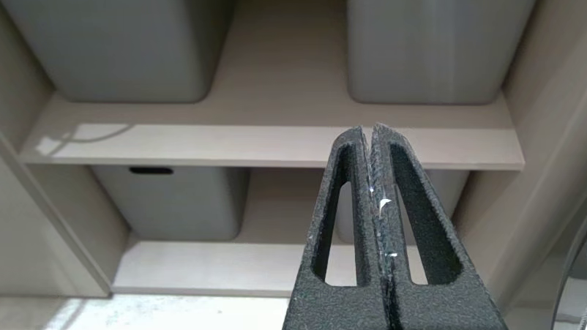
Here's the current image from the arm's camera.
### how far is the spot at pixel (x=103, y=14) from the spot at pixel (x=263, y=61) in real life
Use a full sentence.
The segment joining the spot at pixel (x=263, y=61) and the spot at pixel (x=103, y=14) has a length of 10.1 inches.

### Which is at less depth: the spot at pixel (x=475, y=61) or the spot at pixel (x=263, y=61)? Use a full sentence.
Looking at the spot at pixel (x=475, y=61) and the spot at pixel (x=263, y=61), what sits nearer the lens is the spot at pixel (x=475, y=61).

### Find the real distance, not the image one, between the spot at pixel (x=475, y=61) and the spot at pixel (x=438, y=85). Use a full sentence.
The spot at pixel (x=438, y=85) lies at a distance from the spot at pixel (x=475, y=61) of about 2.4 inches.

